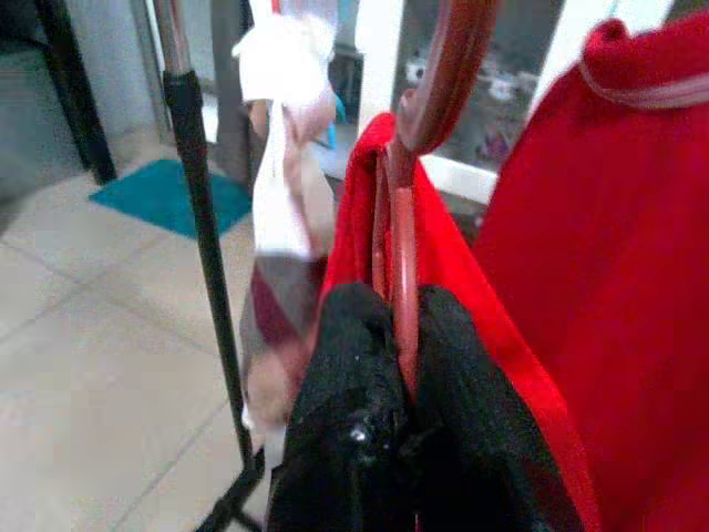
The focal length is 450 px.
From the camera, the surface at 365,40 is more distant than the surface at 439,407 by 70.4 cm.
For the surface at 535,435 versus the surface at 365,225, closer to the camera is the surface at 535,435.
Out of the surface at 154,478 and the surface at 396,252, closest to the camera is the surface at 396,252.
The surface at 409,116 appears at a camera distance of 6.8 cm.
